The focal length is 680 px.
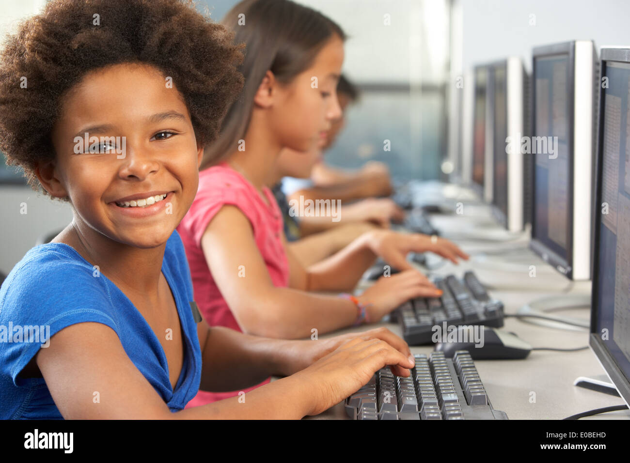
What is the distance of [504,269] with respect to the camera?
1.71m

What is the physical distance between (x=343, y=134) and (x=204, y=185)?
378 cm

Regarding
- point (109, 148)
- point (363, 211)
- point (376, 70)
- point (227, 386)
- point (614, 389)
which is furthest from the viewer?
point (376, 70)

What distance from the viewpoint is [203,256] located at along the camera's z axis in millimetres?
1229

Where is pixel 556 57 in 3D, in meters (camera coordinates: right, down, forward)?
(0.45, -0.32, 1.26)

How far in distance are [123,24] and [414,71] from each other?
4043mm

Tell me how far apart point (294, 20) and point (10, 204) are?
306 centimetres

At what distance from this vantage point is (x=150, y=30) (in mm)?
824

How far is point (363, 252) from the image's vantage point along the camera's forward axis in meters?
1.61

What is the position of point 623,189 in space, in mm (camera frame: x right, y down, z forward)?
(367, -50, 804)

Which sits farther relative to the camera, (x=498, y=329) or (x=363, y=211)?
(x=363, y=211)

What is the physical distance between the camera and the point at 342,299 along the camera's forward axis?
1260 mm

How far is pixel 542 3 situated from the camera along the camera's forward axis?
219cm

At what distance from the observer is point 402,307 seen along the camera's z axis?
4.13 feet

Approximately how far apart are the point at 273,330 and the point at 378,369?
33 centimetres

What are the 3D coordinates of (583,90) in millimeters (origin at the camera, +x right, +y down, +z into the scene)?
(444, -233, 1119)

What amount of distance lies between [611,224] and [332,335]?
0.52m

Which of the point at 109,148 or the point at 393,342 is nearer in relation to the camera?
the point at 109,148

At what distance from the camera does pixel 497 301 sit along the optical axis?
3.96 ft

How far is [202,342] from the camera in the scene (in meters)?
1.06

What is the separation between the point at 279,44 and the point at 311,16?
0.35ft

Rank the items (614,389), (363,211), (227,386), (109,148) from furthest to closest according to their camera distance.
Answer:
(363,211)
(227,386)
(614,389)
(109,148)

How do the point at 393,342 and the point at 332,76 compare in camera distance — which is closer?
the point at 393,342
